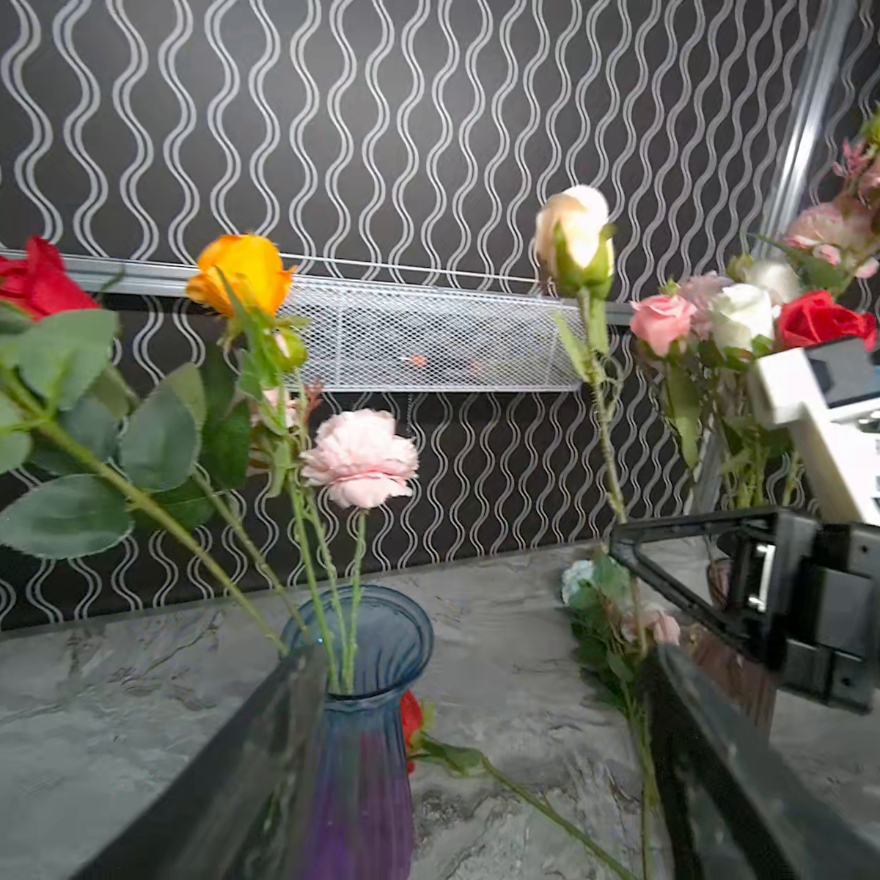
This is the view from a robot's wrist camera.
If a vertical line is drawn on the image halfway between the red rose @ (815, 322) and the pink flower @ (361, 460), is the red rose @ (815, 322) to its right or left?
Answer:
Right.
If I exchange the positions of the purple vase and the red rose @ (815, 322), which way does the red rose @ (815, 322) travel in this photo, right or left?
Answer:
Left.
